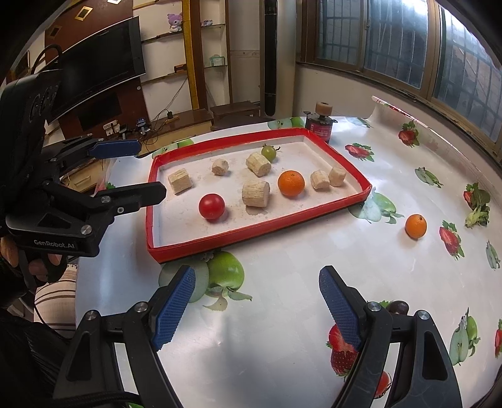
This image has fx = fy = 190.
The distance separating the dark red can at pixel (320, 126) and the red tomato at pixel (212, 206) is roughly 276mm.
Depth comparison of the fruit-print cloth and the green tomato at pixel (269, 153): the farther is the green tomato.
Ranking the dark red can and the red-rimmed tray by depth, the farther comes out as the dark red can.
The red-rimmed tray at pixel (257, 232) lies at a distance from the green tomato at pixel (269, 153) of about 159mm.
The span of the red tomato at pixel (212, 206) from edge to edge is 33mm.
